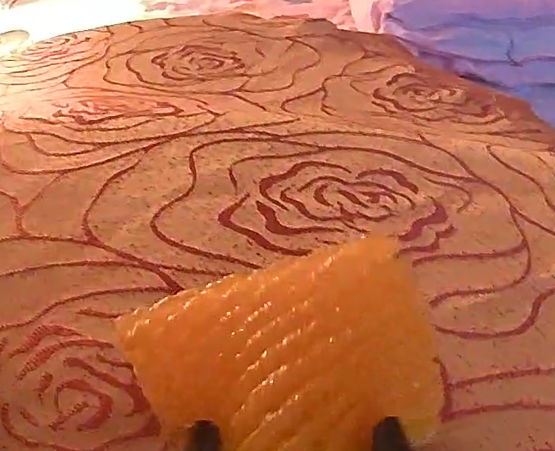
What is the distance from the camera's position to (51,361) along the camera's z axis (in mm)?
144

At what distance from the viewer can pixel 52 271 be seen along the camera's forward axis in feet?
0.564

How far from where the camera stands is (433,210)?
192mm

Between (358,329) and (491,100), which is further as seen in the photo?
(491,100)

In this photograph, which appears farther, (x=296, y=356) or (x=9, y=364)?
(x=9, y=364)

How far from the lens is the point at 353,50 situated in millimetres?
344

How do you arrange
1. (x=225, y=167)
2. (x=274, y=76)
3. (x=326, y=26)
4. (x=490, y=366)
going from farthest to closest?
(x=326, y=26), (x=274, y=76), (x=225, y=167), (x=490, y=366)

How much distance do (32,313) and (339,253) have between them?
0.102 meters

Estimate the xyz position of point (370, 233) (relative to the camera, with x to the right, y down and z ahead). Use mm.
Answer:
(32, 2, 182)

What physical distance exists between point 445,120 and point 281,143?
10.4 centimetres

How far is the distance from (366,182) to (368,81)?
13.1 centimetres

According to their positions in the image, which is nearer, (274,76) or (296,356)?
(296,356)

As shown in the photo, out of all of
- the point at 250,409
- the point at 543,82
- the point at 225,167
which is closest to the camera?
the point at 250,409

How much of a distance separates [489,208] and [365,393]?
113 mm

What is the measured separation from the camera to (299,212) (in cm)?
19.1

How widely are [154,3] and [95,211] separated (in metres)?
0.774

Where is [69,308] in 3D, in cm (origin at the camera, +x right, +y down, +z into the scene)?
(-6.7, 2.5, 15.9)

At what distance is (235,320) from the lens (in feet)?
0.382

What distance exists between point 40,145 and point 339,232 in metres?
0.151

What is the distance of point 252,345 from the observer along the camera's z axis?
0.113 meters

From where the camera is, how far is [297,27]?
367 millimetres

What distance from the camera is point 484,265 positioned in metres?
0.170

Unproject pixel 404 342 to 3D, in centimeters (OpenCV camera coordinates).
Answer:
(3.0, 2.7, 11.9)
